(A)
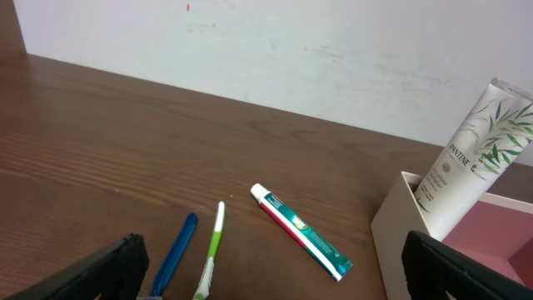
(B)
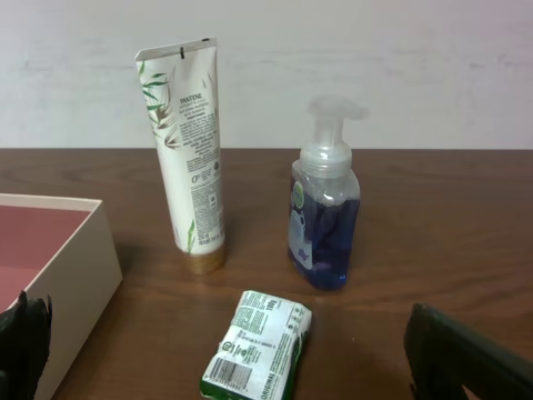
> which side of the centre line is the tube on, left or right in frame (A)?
right
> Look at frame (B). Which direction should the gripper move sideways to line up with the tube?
left
